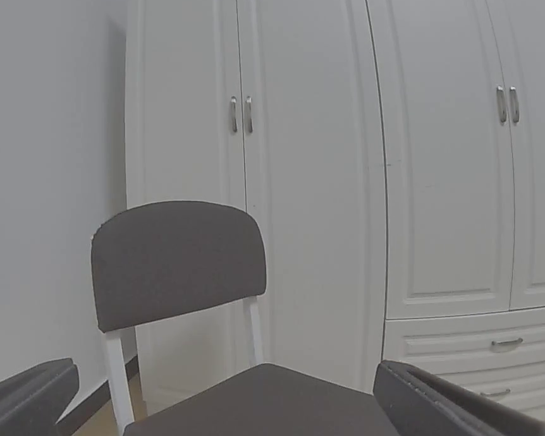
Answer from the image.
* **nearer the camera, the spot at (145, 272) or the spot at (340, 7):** spot at (145, 272)
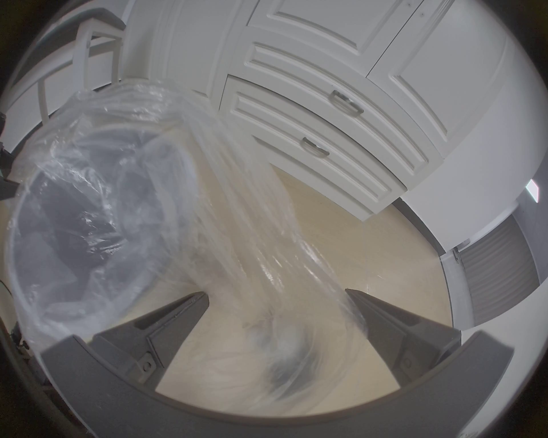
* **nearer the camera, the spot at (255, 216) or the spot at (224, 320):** spot at (224, 320)
